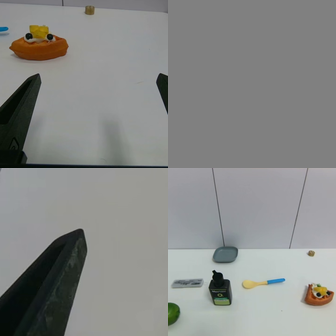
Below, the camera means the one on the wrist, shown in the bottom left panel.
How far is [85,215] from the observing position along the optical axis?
14.84 inches

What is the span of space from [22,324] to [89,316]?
21.8 cm

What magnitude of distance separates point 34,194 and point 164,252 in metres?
0.176

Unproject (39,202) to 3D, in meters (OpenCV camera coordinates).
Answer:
(-0.044, -0.053, 0.412)

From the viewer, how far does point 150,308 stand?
0.935 feet

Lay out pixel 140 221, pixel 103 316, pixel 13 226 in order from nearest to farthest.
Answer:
pixel 103 316
pixel 140 221
pixel 13 226

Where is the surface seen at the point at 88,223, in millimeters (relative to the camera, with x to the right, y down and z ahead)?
(6, -28, 367)

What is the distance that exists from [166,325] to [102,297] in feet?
0.203

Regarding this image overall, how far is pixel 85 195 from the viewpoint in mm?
395

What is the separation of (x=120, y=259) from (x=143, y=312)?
0.060 meters

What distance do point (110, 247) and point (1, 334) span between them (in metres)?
0.254

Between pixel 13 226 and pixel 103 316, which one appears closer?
pixel 103 316

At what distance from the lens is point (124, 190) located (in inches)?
15.02

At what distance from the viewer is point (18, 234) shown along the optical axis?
1.281 feet

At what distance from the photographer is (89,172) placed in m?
0.418

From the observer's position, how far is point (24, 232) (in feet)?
1.280

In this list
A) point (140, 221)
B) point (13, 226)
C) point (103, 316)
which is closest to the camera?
point (103, 316)

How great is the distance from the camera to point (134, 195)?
1.219 feet

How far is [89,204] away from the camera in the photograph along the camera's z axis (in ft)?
1.266

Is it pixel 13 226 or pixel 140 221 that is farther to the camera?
pixel 13 226

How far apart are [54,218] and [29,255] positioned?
1.88 inches

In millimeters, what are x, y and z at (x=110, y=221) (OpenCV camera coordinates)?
(26, -30, 360)
